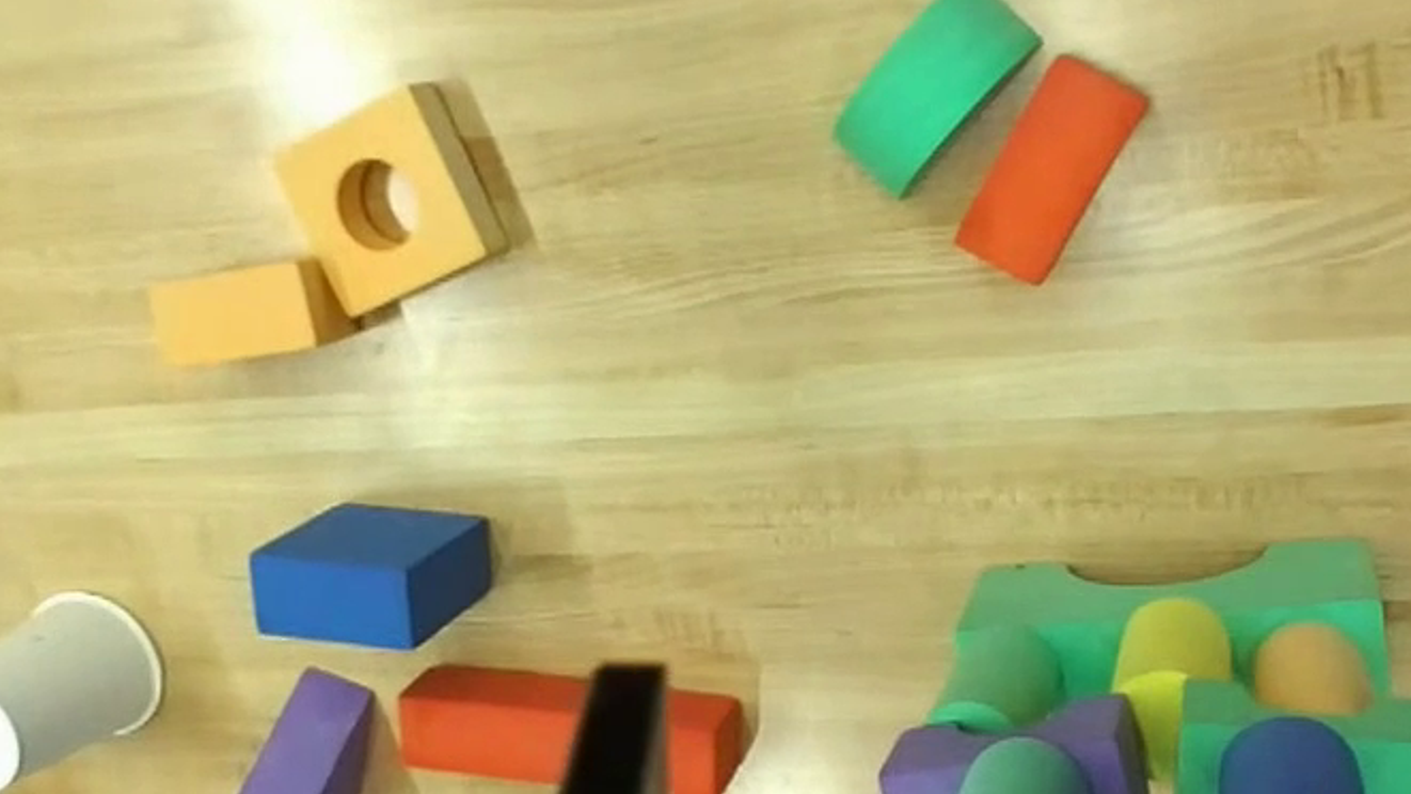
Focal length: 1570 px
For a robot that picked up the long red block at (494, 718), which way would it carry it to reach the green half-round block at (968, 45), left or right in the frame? right
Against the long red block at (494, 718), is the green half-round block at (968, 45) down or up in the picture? up
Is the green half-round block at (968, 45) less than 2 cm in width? no
